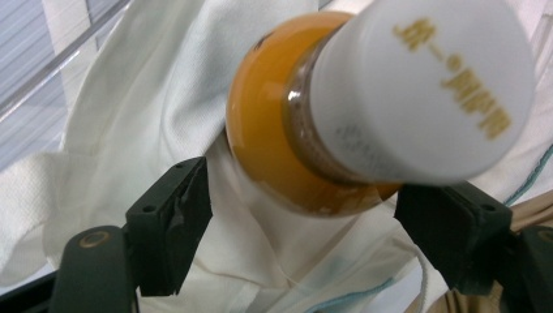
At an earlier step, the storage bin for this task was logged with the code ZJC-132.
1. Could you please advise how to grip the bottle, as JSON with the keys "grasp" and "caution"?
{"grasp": "close the fingers evenly around the sides of the body", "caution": "use moderate force and avoid twisting the lid"}
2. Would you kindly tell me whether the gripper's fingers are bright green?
No, the gripper's fingers are black.
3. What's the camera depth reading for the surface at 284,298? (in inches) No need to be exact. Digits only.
6
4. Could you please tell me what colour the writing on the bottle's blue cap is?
The cap is white; its writing is gold.
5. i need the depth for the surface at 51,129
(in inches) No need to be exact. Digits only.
7
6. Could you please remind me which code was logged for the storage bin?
ZJC-132
